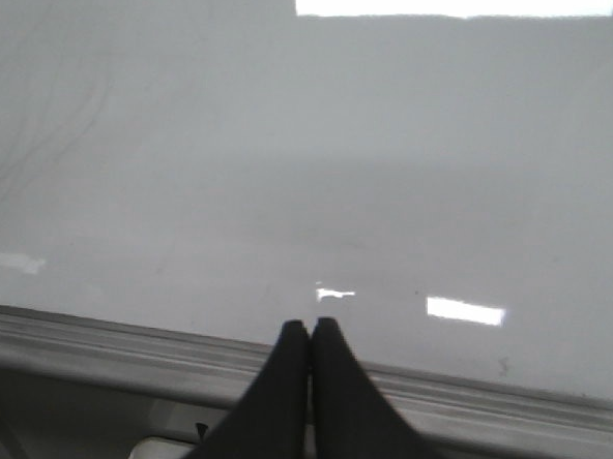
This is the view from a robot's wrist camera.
Prompt: From the camera's point of view, is pixel (353, 70) more than 40 centimetres away? True or false?
Response: False

Prompt: Could you work out the distance between pixel (77, 52) and pixel (265, 24)? Roughly is fine. Write numbers in words.
Response: Seven centimetres

Prompt: Give me the range from the camera to pixel (93, 140). Roughly is fine. Write numbers in words.
Response: Nineteen centimetres

Prompt: Which object, pixel (319, 437) or pixel (390, 302), has more distance to the camera?
Response: Pixel (390, 302)

Prompt: Calculate the distance from pixel (390, 302) to pixel (353, 70). Roughly is fine. Write numbers in words.
Response: Eight centimetres

Prompt: What's the as-the-crow-flies distance from pixel (93, 140) to pixel (319, 437)? Roughly is fine. Write numbers in words.
Response: Fifteen centimetres

Prompt: For this image, determine the depth of pixel (265, 24). Roughly is fine. Write numbers in words.
Response: Seventeen centimetres

Prompt: distance from camera to pixel (77, 52)? Roughly is fine. Write numbers in words.
Response: Eighteen centimetres

